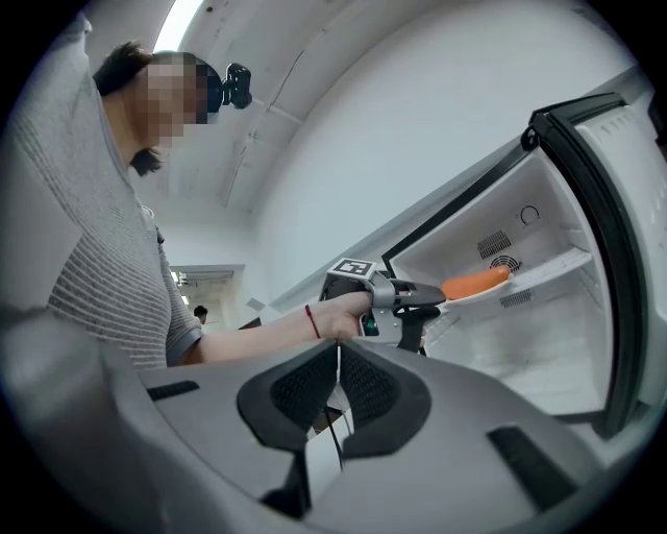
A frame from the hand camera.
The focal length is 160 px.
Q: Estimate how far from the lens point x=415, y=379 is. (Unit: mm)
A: Point x=415, y=379 sits about 53 millimeters away.
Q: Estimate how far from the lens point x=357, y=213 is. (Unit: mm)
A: Point x=357, y=213 sits about 1158 millimeters away.
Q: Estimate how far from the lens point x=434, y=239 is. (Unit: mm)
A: Point x=434, y=239 sits about 330 millimeters away.
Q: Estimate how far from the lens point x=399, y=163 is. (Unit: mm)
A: Point x=399, y=163 sits about 909 millimeters away.
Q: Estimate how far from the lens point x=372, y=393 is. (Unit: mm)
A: Point x=372, y=393 sits about 68 millimeters away.
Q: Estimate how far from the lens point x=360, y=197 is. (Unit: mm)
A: Point x=360, y=197 sits about 1140 millimeters away.
